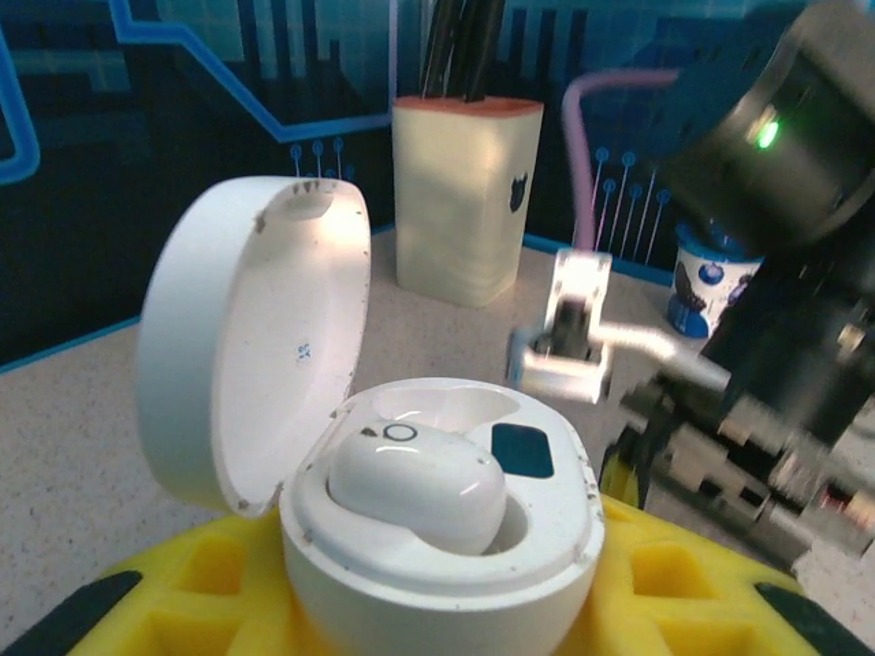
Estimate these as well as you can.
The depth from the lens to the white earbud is 6 centimeters.
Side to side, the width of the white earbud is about 1 centimeter.
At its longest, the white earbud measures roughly 2 centimeters.
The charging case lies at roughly 7 centimeters from the camera.
